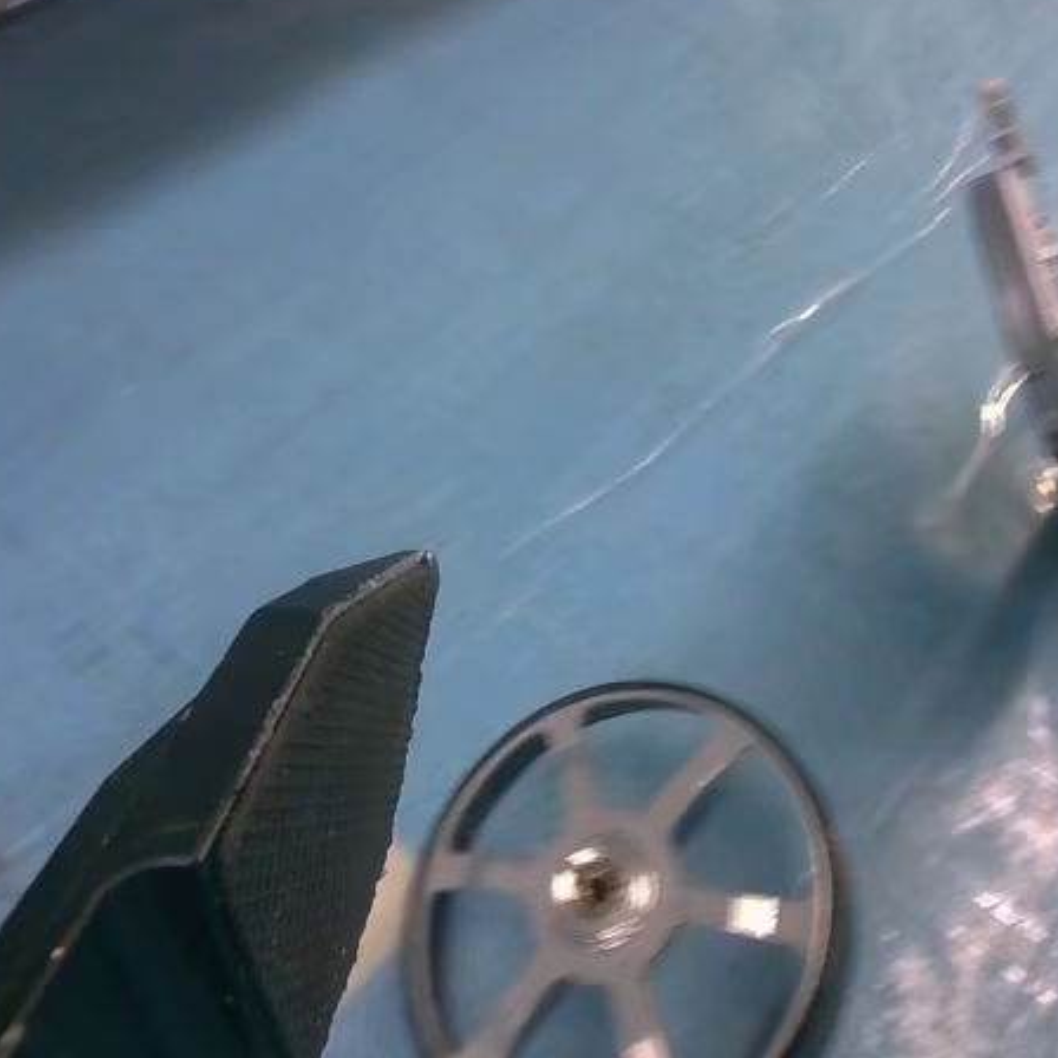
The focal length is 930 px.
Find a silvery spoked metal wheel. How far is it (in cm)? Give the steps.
Location: (610, 896)
Opposite edges: (416, 871), (834, 871)
Span in the image = 834 - 416 = 418 px
Actual span ≈ 8.5 cm
Depth = focal length · actual span / span in the image = 930 · 8.5 / 418 = 18.9 cm
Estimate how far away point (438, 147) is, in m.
0.364
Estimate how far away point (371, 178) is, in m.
0.354
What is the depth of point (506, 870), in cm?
18.7
